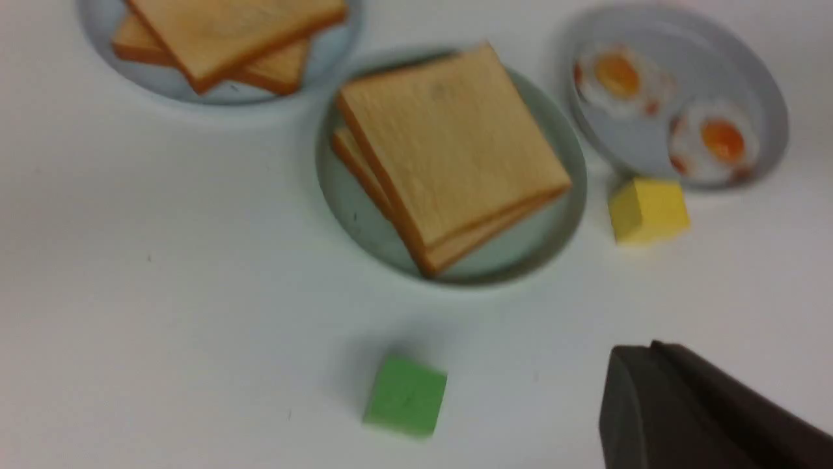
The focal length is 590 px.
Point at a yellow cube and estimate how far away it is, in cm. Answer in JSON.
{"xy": [649, 213], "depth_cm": 37.9}
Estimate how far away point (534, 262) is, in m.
0.381
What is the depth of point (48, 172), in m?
0.342
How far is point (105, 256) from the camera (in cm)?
33.0
